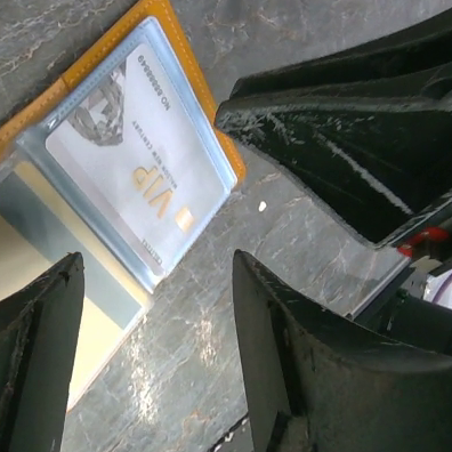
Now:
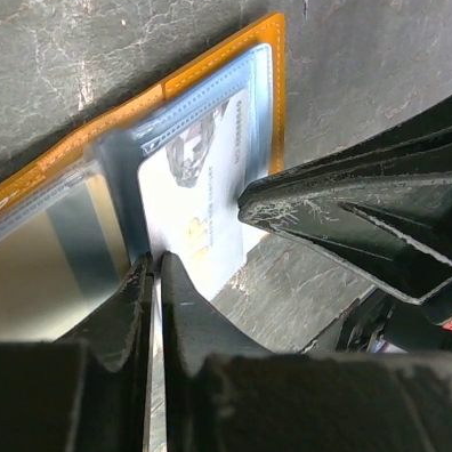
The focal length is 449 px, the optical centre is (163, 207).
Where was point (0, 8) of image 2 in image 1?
out of view
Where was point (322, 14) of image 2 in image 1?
[207, 63]
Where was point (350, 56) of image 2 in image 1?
hidden
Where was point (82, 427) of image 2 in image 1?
on the gripper
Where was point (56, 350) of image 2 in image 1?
on the gripper
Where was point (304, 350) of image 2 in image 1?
on the gripper
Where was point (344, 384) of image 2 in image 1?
on the gripper
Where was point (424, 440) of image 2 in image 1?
on the gripper
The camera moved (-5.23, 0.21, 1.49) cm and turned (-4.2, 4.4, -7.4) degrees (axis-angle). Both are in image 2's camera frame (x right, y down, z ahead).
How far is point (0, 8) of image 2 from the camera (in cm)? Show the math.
In image 1: out of view, so can't triangulate
Estimated depth ≈ 9.6 cm
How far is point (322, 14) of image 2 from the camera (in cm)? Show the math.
In image 1: (207, 63)
Lens distortion: small
Corrected for the turn = (207, 63) rotated by (4.2, -4.4, 7.4) degrees = (194, 32)
Parallax in x = 194 - 322 = -128 px
Pixels from centre = 194 - 163 = 31 px
Depth = (focal length · move right - pixels from centre · move ahead) / parallax = (449 · (-5.23) - 31 · 1.49) / (-128) = (-2348.27 - 46.19) / (-128) = -2394.46 / (-128) = 18.7 cm
